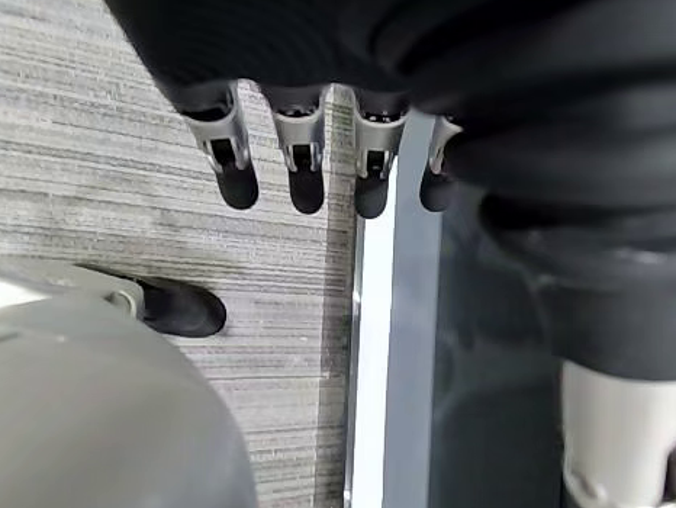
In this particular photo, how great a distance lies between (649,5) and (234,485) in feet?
0.38

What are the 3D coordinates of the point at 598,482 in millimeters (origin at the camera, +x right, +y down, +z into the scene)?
(43, 38, 69)

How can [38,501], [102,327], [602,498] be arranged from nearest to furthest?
[602,498] < [38,501] < [102,327]

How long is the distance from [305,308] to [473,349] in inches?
9.39

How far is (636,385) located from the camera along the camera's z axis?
0.06 m

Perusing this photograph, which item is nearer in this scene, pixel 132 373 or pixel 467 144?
pixel 467 144

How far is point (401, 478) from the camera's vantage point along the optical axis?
1.580 ft

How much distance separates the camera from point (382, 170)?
0.17 meters

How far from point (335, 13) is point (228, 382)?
58.9 centimetres

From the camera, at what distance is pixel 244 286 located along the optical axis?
2.013ft

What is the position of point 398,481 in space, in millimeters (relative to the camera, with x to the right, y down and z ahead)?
(67, 254, 481)

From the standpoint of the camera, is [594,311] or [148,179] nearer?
[594,311]

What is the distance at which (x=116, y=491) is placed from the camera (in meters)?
0.12

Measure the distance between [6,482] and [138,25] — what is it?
11.7 centimetres

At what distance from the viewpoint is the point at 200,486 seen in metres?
0.10

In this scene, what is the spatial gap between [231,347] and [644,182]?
0.60 meters

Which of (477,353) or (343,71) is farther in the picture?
(477,353)

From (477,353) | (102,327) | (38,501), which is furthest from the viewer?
(477,353)

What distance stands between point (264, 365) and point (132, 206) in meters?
0.26

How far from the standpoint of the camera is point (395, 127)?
14.6 centimetres

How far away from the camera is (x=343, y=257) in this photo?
65.6 centimetres

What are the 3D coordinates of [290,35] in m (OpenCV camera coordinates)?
(-0.006, -0.029, 0.066)

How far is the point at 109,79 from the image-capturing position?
0.59 m
